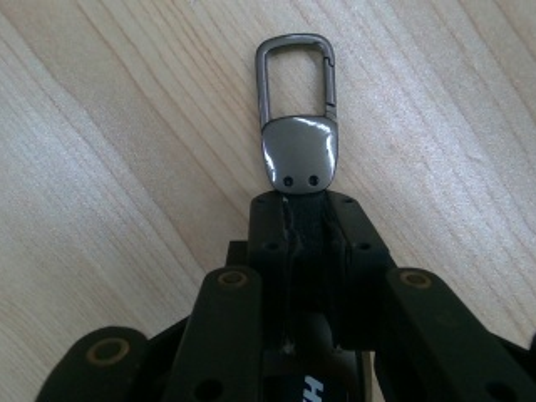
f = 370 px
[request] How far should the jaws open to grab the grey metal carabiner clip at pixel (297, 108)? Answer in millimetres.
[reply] Around 20 mm across.
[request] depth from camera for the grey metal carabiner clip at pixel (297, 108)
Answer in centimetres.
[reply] 10.5 cm.
